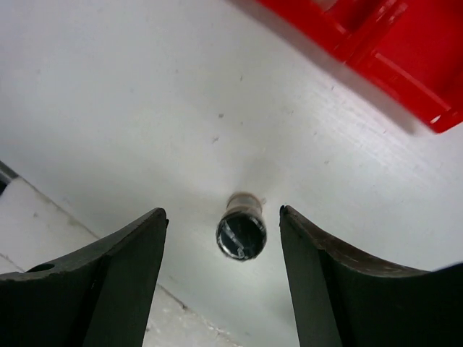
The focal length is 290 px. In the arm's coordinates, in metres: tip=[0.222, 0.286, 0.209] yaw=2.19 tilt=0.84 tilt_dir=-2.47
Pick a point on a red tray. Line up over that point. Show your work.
Red tray: pixel (402, 43)
Where the gripper would land: (237, 186)
Error right in the image ≈ 0.177 m
Error up in the image ≈ 0.152 m
Image right, in the arm's axes = (cos(yaw), sin(yaw)) = (cos(2.19), sin(2.19)) = (-0.580, 0.814)
Image up, in the arm's axes = (-sin(yaw), cos(yaw)) = (-0.814, -0.580)
Move = error right × image right + error up × image up = 0.177 × (-0.580, 0.814) + 0.152 × (-0.814, -0.580) = (-0.226, 0.056) m
New position = tip + move = (0.222, 0.286) + (-0.226, 0.056) = (-0.004, 0.342) m
Distance to move = √((-0.226)² + 0.056²) = 0.233 m
Lined up before moving (within 0.02 m)? 0.233 ≥ 0.02, so no
